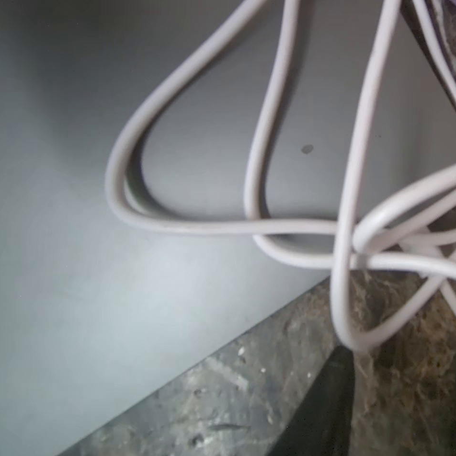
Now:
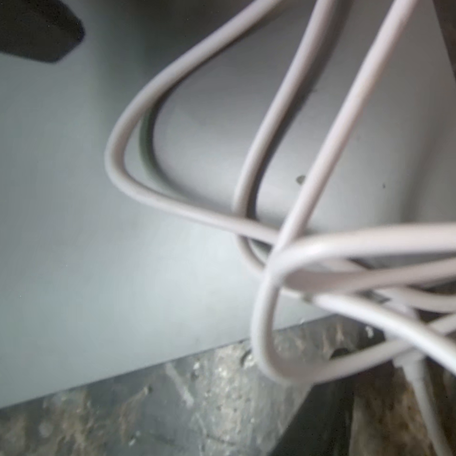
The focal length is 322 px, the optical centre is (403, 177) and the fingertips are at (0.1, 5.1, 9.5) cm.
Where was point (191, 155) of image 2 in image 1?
[189, 181]
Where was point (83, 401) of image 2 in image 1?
[127, 430]
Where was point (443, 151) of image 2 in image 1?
[430, 109]
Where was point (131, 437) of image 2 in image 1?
[194, 440]
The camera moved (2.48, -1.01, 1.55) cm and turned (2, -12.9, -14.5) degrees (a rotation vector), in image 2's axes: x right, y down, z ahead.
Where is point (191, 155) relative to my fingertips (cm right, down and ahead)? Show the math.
In image 1: (189, 181)
Lens distortion: small
With the camera's turn undone = (189, 181) rotated by (-2, 12.9, 14.5) degrees = (285, 152)
Disparity in x = 285 - 191 = 94 px
Pixels from centre = 285 - 403 = -118 px
Depth = (focal length × move right - pixels from centre × move ahead) / disparity = (322 × 2.48 - (-118) × 1.55) / 94 = (798.56 - (-182.9)) / 94 = 981.46 / 94 = 10.4 cm
Right of the camera = (x - centre x) × depth / focal length = (191 - 403) × 10.4 / 322 = -6.8 cm
Down from the camera = (y - centre y) × depth / focal length = (155 - 177) × 10.4 / 322 = -0.7 cm
Offset = (right, down, depth) - fingertips = (-6.8, -0.7, 10.4) - (0.1, 5.1, 9.5) = (-6.9, -5.8, 0.9) cm
Between the fingers? no
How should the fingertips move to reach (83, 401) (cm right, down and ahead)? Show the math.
In image 1: (127, 430)
Lens distortion: small
With the camera's turn undone = (127, 430) rotated by (-2, 12.9, 14.5) degrees = (184, 347)
Disparity in x = 184 - 83 = 101 px
Pixels from centre = 184 - 403 = -219 px
Depth = (focal length × move right - pixels from centre × move ahead) / disparity = (322 × 2.48 - (-219) × 1.55) / 101 = (798.56 - (-339.45)) / 101 = 1138.01 / 101 = 11.3 cm
Right of the camera ≈ -11.3 cm
Down from the camera ≈ 7.3 cm
Offset = (right, down, depth) - fingertips = (-11.3, 7.3, 11.3) - (0.1, 5.1, 9.5) = (-11.4, 2.2, 1.8) cm
Between the fingers? no
